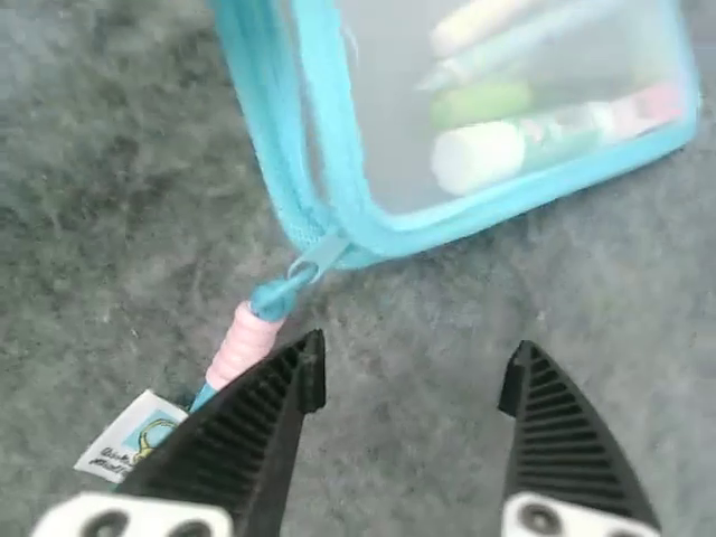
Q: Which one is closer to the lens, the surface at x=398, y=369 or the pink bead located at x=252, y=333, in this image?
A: The pink bead located at x=252, y=333
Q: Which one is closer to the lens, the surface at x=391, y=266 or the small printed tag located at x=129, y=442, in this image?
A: The small printed tag located at x=129, y=442
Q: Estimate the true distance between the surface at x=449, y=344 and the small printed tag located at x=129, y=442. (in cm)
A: Around 11.9 centimeters
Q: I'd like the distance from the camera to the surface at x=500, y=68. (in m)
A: Around 0.215 meters
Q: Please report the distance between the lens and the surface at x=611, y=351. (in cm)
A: Around 22.0 centimeters
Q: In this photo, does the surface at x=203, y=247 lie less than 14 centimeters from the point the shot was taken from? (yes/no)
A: No
